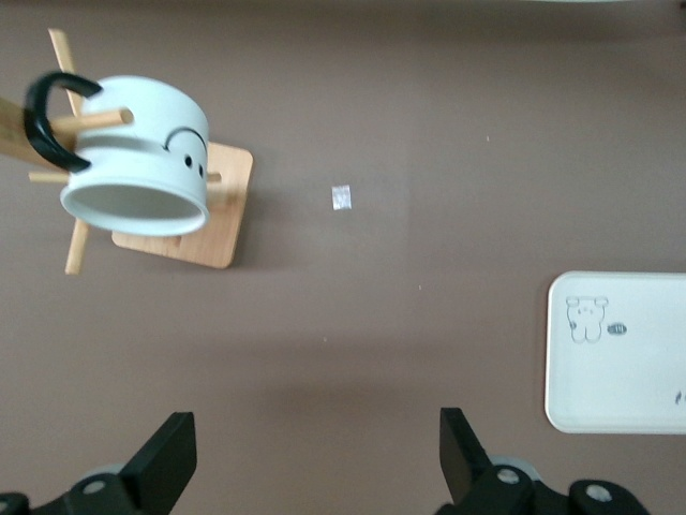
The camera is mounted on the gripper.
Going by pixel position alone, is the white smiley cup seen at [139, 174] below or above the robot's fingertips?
Above.
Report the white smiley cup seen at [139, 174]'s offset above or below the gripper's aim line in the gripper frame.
Up by 10.9 centimetres.
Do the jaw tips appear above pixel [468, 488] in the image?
Yes.
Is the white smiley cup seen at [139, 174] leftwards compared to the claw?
Yes.
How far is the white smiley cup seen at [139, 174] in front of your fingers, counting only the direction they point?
~11.1 centimetres.
